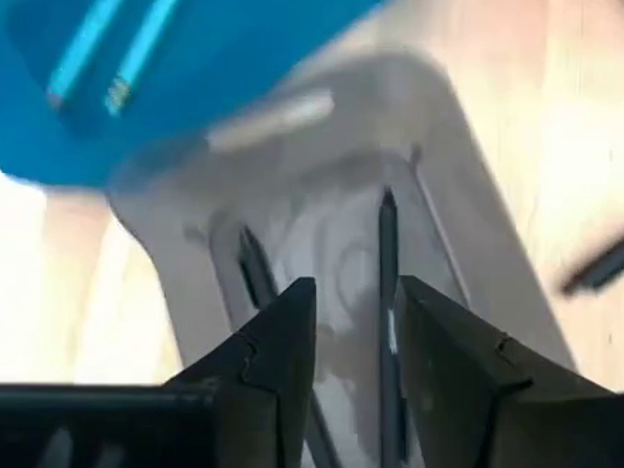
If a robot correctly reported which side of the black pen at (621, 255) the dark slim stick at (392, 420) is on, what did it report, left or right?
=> Left
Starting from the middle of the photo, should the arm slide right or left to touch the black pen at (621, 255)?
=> Right
